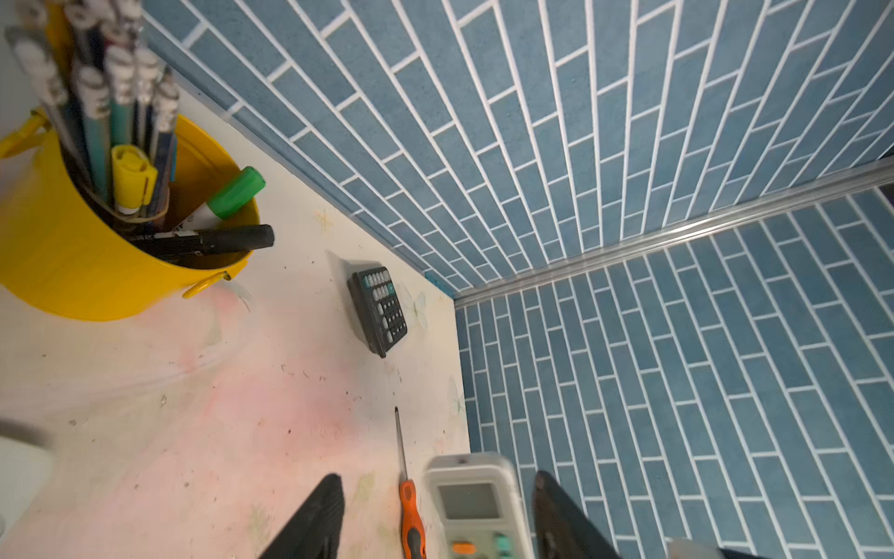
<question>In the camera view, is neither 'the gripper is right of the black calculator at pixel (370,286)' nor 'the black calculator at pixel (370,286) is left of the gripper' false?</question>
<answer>yes</answer>
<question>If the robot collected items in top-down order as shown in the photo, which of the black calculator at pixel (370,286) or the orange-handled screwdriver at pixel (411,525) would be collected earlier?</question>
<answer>the black calculator</answer>
